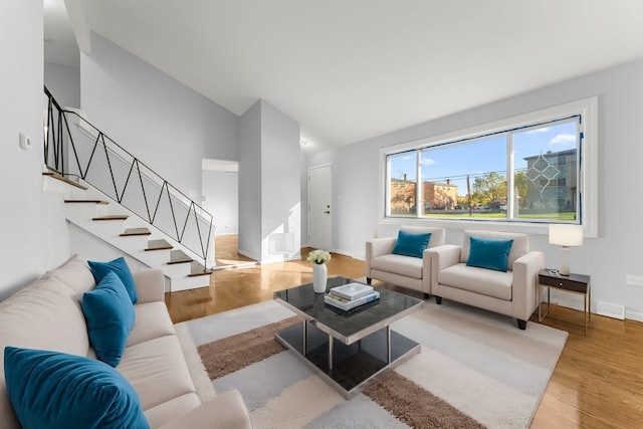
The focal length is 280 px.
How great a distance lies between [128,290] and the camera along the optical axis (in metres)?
2.05

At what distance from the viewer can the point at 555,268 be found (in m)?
3.31

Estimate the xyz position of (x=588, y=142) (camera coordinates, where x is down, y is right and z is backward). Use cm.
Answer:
(-78, 287, -297)

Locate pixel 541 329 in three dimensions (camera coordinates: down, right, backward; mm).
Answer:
(1087, 2084, -2619)

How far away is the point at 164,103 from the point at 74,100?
1.71 metres

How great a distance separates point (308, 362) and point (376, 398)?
53 cm

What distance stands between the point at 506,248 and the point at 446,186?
174 cm

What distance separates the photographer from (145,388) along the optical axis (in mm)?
1199

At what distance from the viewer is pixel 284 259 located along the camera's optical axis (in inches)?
225

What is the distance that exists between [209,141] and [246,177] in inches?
43.9

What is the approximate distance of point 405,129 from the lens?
4.94 metres

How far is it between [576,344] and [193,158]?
6.38 m

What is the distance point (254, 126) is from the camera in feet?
18.3

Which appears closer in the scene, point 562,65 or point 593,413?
point 593,413

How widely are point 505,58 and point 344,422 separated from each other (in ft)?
12.1

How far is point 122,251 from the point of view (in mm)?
3621

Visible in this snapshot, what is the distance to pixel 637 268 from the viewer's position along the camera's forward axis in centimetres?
273

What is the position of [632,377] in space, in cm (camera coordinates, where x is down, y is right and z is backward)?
(113, 216, -192)

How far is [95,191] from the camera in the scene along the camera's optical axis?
3.88 m

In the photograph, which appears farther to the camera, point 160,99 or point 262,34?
point 160,99

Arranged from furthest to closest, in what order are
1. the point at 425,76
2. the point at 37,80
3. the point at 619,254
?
the point at 425,76 > the point at 619,254 > the point at 37,80

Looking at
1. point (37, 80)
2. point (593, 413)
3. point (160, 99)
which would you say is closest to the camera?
point (593, 413)

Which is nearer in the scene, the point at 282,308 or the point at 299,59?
the point at 282,308
